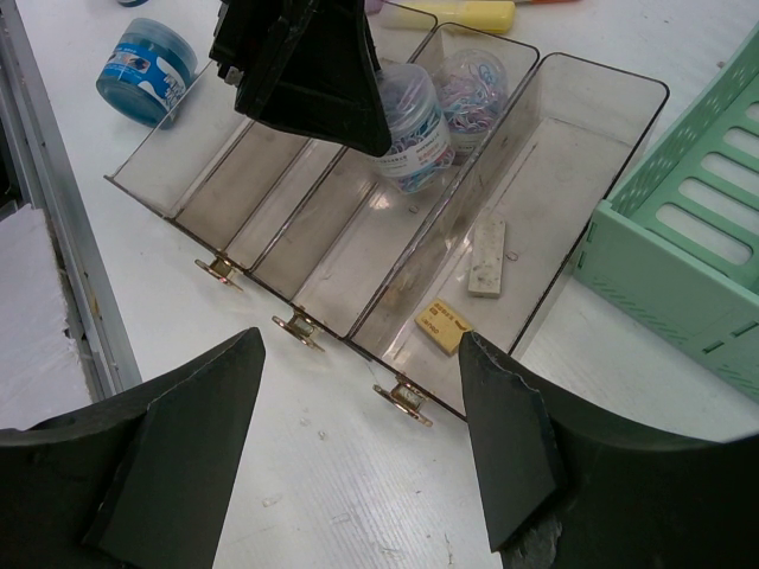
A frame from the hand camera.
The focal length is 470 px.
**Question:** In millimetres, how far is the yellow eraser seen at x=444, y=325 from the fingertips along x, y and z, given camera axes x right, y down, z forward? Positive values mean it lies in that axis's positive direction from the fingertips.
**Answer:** (47, 5, 146)

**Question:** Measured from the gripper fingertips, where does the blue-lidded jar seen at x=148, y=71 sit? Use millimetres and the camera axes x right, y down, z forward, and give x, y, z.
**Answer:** (-194, -207, 250)

